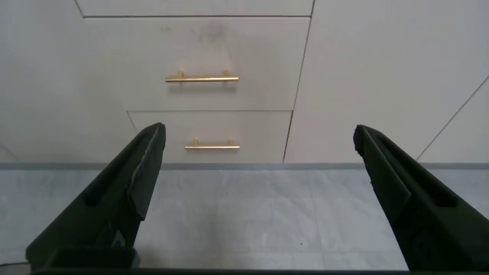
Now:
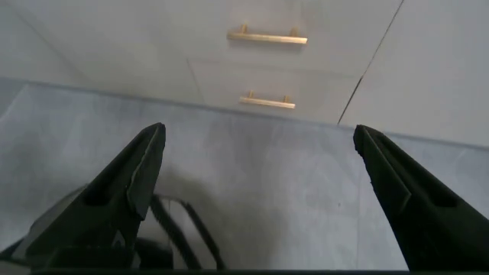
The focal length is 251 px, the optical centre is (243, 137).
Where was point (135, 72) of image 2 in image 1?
[70, 133]
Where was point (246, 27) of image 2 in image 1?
[182, 73]
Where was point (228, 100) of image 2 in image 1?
[174, 152]
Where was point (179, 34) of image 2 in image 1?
[117, 86]
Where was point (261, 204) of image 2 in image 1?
[221, 260]
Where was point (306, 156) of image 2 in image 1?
[259, 201]
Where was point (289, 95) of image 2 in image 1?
[232, 137]
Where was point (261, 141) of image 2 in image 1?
[213, 193]
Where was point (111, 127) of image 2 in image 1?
[38, 203]
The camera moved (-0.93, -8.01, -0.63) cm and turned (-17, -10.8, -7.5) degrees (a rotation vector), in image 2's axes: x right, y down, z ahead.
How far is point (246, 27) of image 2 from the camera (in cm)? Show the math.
In image 1: (182, 73)
Lens distortion: small
Without the rotation = (182, 73) rotated by (17, 10.8, 7.5) degrees = (241, -18)
Disparity in y = -18 - 27 = -45 px
Pixels from centre = -18 - 137 = -155 px
Depth = (focal length · move down - pixels from centre · move ahead) / disparity = (251 · (-8.01) - (-155) · (-0.63)) / (-45) = (-2010.51 - 97.65) / (-45) = -2108.16 / (-45) = 46.8 cm
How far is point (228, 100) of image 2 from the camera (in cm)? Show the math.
In image 1: (174, 152)
Lens distortion: small
Without the rotation = (174, 152) rotated by (17, 10.8, 7.5) degrees = (225, 71)
Disparity in y = 71 - 100 = -29 px
Pixels from centre = 71 - 137 = -66 px
Depth = (focal length · move down - pixels from centre · move ahead) / disparity = (251 · (-8.01) - (-66) · (-0.63)) / (-29) = (-2010.51 - 41.58) / (-29) = -2052.09 / (-29) = 70.8 cm
